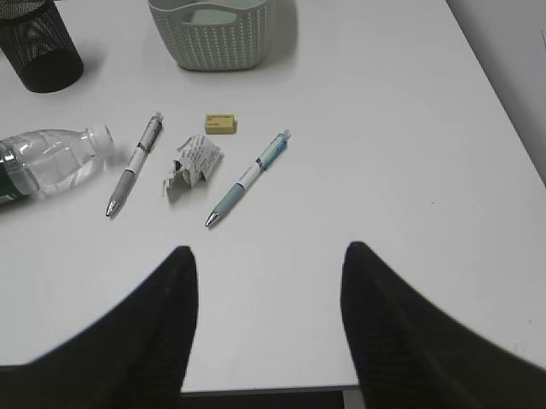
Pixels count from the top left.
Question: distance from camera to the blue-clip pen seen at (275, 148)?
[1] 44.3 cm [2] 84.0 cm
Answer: [1]

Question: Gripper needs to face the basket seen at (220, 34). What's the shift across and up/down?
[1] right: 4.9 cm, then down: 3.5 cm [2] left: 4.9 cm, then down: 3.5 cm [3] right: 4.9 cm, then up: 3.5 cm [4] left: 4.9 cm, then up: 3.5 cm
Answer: [4]

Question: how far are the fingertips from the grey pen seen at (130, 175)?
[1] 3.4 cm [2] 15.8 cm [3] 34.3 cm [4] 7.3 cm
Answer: [3]

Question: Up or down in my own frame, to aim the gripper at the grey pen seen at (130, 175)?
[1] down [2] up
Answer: [1]

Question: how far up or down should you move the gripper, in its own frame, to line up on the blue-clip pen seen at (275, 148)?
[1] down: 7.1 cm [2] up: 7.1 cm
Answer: [1]

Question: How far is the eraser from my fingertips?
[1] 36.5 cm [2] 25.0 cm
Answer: [1]

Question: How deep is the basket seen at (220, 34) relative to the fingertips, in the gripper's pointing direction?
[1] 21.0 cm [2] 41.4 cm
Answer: [2]

